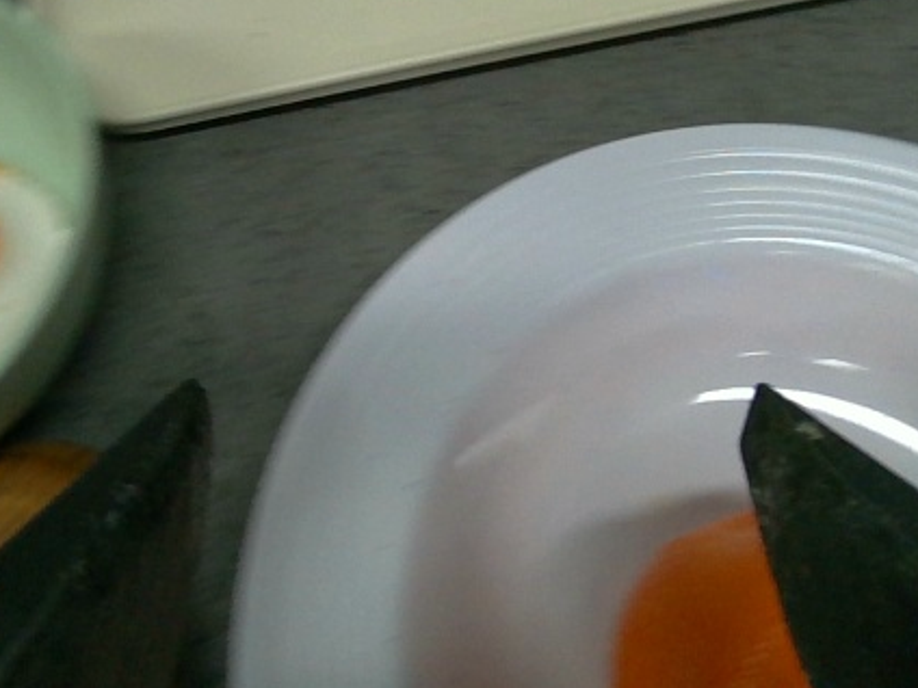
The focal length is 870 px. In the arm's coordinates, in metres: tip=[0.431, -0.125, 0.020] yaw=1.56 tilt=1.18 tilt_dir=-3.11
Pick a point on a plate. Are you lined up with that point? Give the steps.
Plate: at (518, 418)
Going straight down, the gripper lands at: (465, 623)
Offset right in the picture ~ 0.014 m
Offset up in the picture ~ 0.041 m
Picture right, in the arm's axes = (cos(yaw), sin(yaw)) = (cos(1.56), sin(1.56)) = (0.011, 1.000)
Picture up, in the arm's axes = (-sin(yaw), cos(yaw)) = (-1.000, 0.011)
Move = offset right * picture right + offset up * picture up = 0.014 * (0.011, 1.000) + 0.041 * (-1.000, 0.011) = (-0.041, 0.014) m
Target = tip + move = (0.431, -0.125) + (-0.041, 0.014) = (0.390, -0.111) m
Distance to move = sqrt((-0.041)**2 + 0.014**2) = 0.043 m
Lined up (within 0.02 m)? 0.043 >= 0.02, so no
